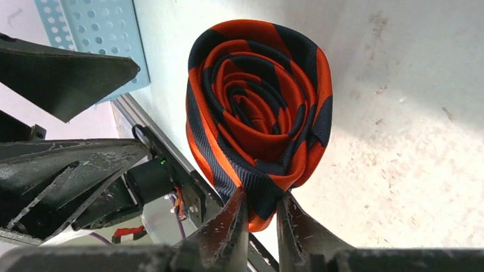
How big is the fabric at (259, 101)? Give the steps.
Real span ≈ 10.2 cm
Opposite edges: (259, 21), (259, 230)
Span in the image = 230 − 21 = 209 px
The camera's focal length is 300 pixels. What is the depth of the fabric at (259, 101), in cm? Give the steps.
Depth = focal length × real span ÷ span in the image = 300 × 10.2 ÷ 209 = 14.6 cm
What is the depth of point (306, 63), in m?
0.146
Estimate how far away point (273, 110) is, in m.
0.144
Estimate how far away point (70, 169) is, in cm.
15.9
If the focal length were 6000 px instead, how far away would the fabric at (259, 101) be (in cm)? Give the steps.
Depth = focal length × real span ÷ span in the image = 6000 × 10.2 ÷ 209 = 292.8 cm
